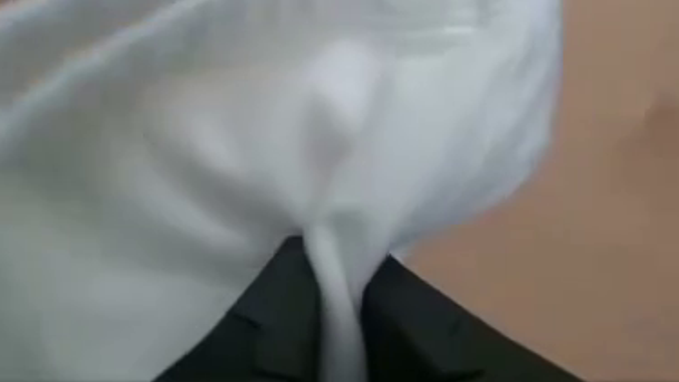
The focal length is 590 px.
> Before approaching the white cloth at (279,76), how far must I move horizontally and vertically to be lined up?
Jog 0.8 centimetres left and 3.0 centimetres up.
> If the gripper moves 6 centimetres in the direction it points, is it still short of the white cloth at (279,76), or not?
no
